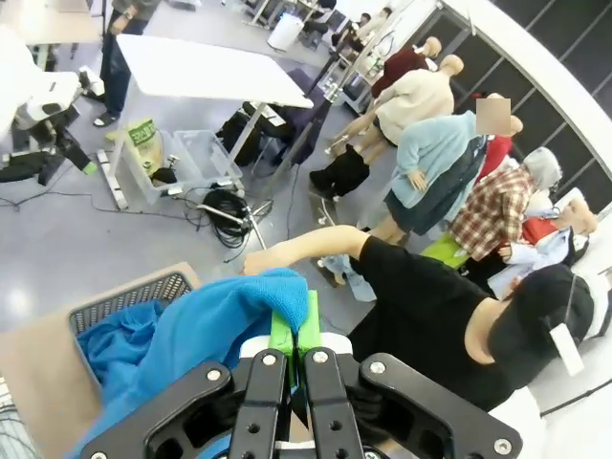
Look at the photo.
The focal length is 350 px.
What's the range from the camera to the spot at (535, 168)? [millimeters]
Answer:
1765 mm.
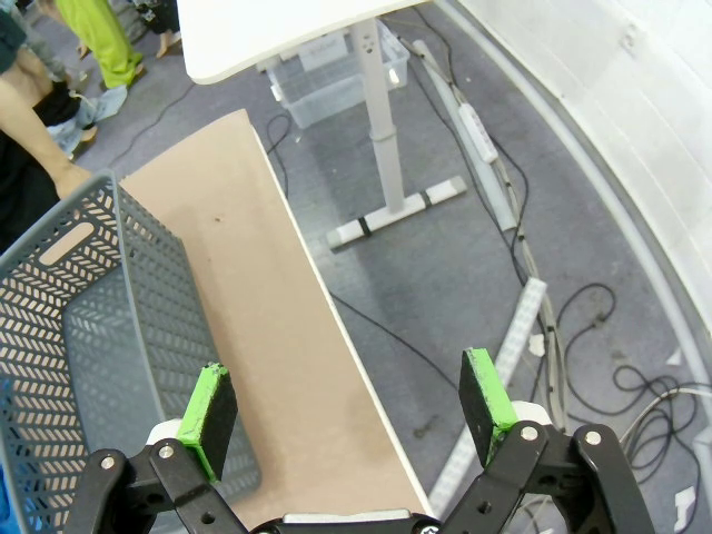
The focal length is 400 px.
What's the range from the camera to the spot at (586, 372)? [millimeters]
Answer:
1103 mm.
